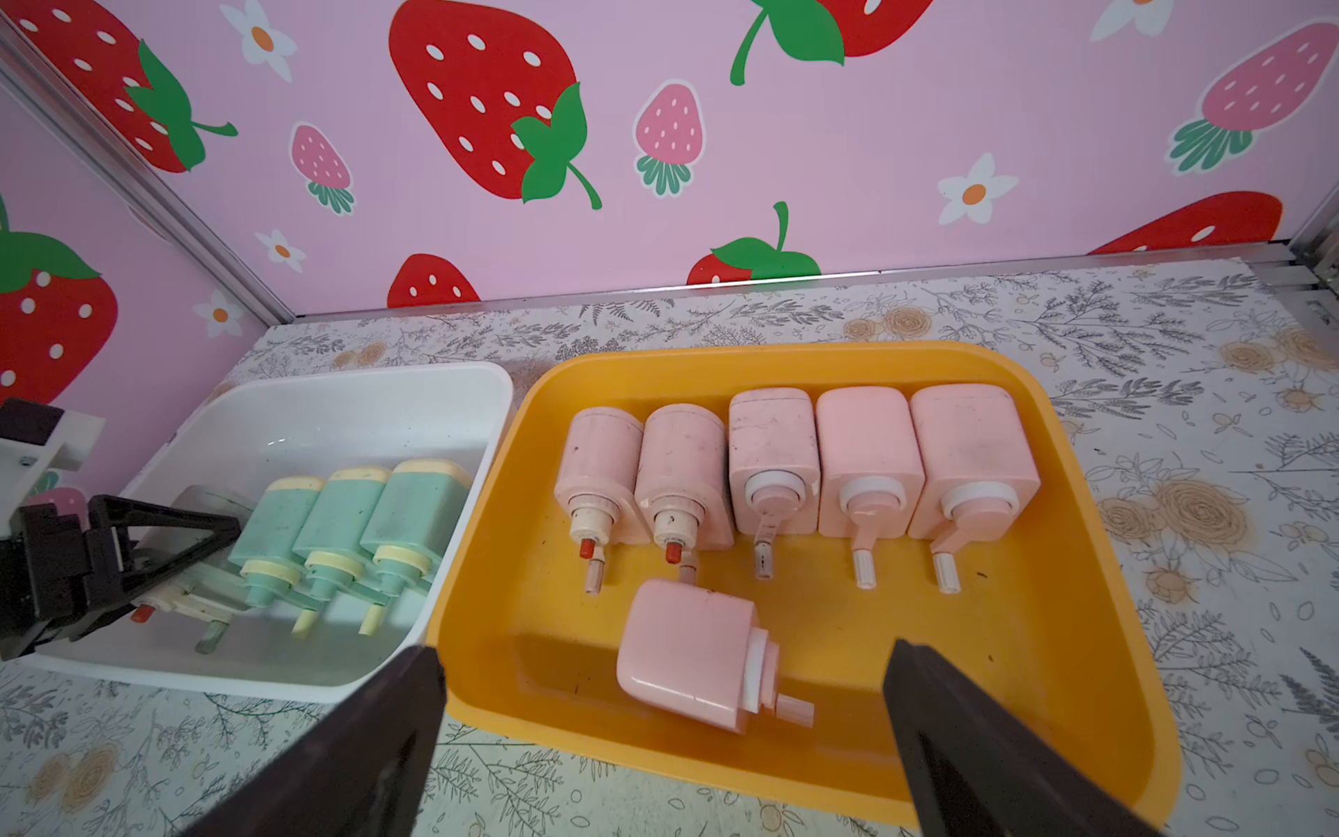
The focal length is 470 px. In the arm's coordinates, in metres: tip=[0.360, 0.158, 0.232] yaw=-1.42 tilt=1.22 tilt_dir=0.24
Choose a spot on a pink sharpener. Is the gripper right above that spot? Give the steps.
Pink sharpener: pixel (704, 675)
Going straight down, the gripper lands at: (737, 781)
Error right in the picture ≈ -0.011 m
Error up in the picture ≈ 0.037 m
Picture right, in the arm's axes = (cos(yaw), sin(yaw)) = (cos(-1.42), sin(-1.42)) = (0.150, -0.989)
Picture up, in the arm's axes = (-sin(yaw), cos(yaw)) = (0.989, 0.150)
Move = error right * picture right + error up * picture up = -0.011 * (0.150, -0.989) + 0.037 * (0.989, 0.150) = (0.035, 0.016) m
New position = tip + move = (0.360, 0.158) + (0.035, 0.016) = (0.395, 0.174) m
Distance to move = sqrt(0.035^2 + 0.016^2) = 0.038 m
Lined up (within 0.02 m)? 0.038 >= 0.02, so no
